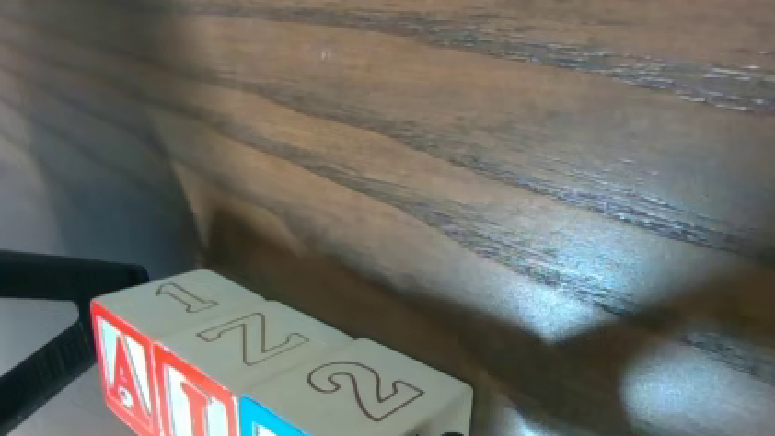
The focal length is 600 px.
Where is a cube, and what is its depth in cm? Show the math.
Location: (148, 311)
Opposite edges: (109, 407), (197, 271)
Span in pixels = sqrt((197 - 109)^2 + (407 - 271)^2) = 162 px
Actual span: about 3.8 cm
Distance from the camera = focal length * actual span / span in pixels = 600 * 3.8 / 162 = 14.1 cm
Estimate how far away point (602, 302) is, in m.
0.09
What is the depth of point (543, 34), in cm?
8.5
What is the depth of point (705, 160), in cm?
7.5
